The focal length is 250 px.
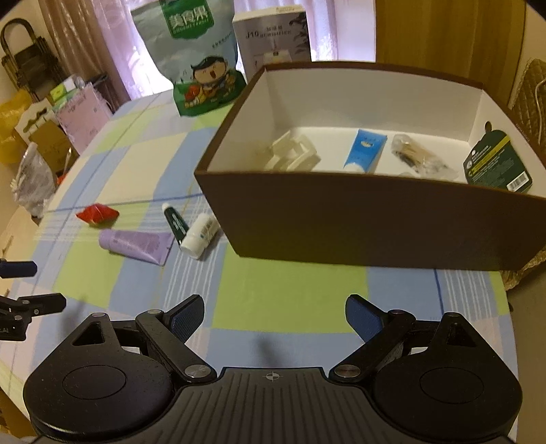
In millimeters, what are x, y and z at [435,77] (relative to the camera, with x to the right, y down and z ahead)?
(227, -221, 249)

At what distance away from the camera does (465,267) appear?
20.5 centimetres

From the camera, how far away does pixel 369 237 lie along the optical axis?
0.20 m

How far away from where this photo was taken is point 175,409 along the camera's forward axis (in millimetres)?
42

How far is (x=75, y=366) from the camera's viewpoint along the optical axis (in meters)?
0.05

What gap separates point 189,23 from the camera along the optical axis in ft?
1.07

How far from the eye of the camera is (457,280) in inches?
8.12

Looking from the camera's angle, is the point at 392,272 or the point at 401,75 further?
the point at 401,75

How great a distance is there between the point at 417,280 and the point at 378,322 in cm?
16.1

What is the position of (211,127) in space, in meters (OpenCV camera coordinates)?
(-0.113, -0.200, 0.433)

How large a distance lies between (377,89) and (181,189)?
316 millimetres

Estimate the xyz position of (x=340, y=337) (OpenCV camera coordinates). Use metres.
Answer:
(0.059, 0.087, 0.203)

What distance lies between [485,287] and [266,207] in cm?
23.8

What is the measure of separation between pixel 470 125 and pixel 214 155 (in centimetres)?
38.9

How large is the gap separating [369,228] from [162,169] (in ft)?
1.12

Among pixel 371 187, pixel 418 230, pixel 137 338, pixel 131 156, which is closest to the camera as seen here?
pixel 137 338

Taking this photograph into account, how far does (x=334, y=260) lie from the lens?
0.774 ft

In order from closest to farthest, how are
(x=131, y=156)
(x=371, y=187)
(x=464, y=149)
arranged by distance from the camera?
(x=371, y=187), (x=464, y=149), (x=131, y=156)

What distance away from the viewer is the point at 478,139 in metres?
0.28

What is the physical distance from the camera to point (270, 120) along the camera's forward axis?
357mm

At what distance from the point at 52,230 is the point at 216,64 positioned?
456 mm

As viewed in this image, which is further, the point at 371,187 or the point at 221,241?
the point at 221,241

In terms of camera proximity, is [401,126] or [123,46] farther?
[123,46]
